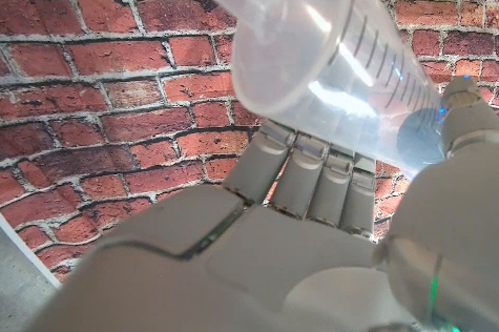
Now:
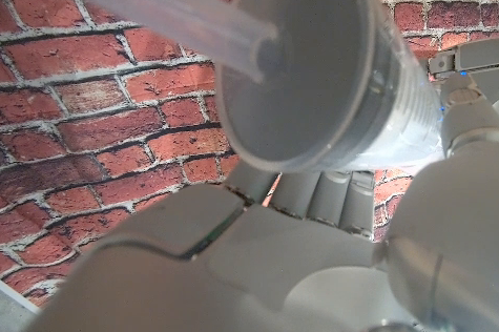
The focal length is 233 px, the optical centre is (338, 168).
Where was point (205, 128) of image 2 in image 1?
[229, 130]
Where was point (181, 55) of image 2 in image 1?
[215, 63]
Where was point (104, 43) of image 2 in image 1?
[151, 48]
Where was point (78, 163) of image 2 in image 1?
[113, 152]
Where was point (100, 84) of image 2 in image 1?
[142, 84]
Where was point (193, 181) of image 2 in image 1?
[213, 178]
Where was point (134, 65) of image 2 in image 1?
[174, 69]
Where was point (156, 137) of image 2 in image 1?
[184, 134]
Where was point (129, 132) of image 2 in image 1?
[161, 129]
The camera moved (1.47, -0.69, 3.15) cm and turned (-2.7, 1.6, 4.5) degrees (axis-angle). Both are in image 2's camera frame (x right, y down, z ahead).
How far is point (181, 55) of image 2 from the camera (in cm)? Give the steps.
Same point in image 1: (215, 63)
Lens distortion: small, but non-square pixels can throw off triangulation
Depth: about 51.1 cm
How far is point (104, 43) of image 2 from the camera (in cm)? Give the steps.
Same point in image 1: (151, 48)
Lens distortion: small, but non-square pixels can throw off triangulation
Depth: about 44.7 cm
